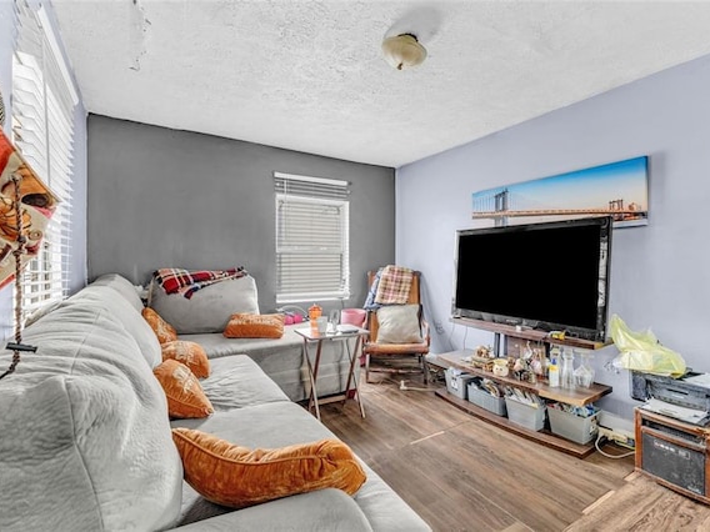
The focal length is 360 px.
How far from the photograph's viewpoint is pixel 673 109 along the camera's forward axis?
7.34 ft

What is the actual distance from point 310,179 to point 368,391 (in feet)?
7.79

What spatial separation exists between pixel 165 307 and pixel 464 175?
10.3 feet

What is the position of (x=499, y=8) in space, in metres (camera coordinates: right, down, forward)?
(0.70, -1.25, 1.72)

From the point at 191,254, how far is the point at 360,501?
302cm

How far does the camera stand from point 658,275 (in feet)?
7.56

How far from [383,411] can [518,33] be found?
2.71 m

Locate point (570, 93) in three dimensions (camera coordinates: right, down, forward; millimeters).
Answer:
(1586, -1271, 2587)

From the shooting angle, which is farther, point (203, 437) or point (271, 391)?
point (271, 391)

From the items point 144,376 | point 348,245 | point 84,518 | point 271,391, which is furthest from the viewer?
point 348,245

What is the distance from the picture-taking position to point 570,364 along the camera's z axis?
2.52 metres

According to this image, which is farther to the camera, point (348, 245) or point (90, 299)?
point (348, 245)

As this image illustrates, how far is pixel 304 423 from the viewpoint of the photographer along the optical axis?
1.56 metres

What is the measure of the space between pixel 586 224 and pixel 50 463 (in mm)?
2799

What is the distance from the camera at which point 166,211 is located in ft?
11.1

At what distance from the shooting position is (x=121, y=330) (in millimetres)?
1302

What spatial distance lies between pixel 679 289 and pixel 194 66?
3.38 metres

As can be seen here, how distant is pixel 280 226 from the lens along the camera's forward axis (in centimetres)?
395

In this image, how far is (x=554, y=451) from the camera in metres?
2.31

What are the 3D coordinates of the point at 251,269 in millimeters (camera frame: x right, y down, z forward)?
(-1081, 33, 3781)

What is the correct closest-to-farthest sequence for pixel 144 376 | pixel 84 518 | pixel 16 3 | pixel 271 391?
pixel 84 518 < pixel 144 376 < pixel 16 3 < pixel 271 391

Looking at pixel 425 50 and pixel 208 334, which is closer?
pixel 425 50

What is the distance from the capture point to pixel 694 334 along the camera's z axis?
2.14 m
